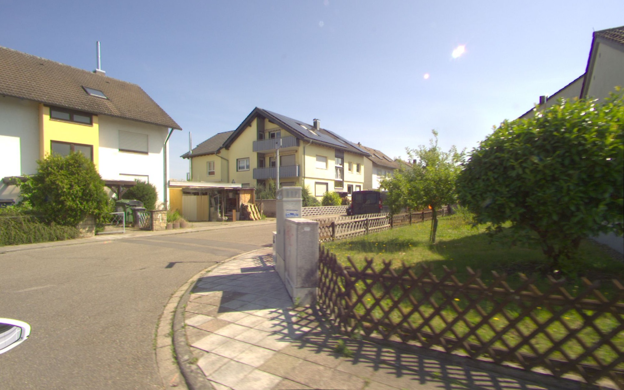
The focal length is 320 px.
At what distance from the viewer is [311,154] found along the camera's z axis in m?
32.0

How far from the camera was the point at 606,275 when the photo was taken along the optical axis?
543 centimetres

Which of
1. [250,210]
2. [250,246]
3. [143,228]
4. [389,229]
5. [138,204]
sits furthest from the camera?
[250,210]

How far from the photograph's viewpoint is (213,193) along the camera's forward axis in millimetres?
23285

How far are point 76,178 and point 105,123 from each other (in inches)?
370

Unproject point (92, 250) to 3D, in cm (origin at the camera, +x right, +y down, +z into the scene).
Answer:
(-684, 147, 992)

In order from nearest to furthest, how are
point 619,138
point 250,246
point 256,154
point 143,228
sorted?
1. point 619,138
2. point 250,246
3. point 143,228
4. point 256,154

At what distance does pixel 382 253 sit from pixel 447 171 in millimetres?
3008

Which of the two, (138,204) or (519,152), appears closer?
(519,152)

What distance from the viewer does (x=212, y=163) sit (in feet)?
123

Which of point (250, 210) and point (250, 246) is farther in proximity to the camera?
point (250, 210)

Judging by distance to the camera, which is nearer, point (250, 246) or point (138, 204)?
point (250, 246)

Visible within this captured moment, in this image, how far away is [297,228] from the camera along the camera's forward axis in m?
4.28

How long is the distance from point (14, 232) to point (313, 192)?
23.7 meters

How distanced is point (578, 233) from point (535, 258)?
3103 millimetres

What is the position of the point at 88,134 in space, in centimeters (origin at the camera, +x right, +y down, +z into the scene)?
(-1333, -381, 1898)

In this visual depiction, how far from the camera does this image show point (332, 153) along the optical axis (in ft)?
117

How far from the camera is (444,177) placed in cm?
786

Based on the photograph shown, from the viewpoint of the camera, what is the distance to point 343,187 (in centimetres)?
3761

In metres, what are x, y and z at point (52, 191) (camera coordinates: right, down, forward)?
(-10.22, -0.34, 12.52)

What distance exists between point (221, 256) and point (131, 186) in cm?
1423

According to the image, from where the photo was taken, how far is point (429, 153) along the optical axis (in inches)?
351

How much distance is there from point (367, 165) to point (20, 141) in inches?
1598
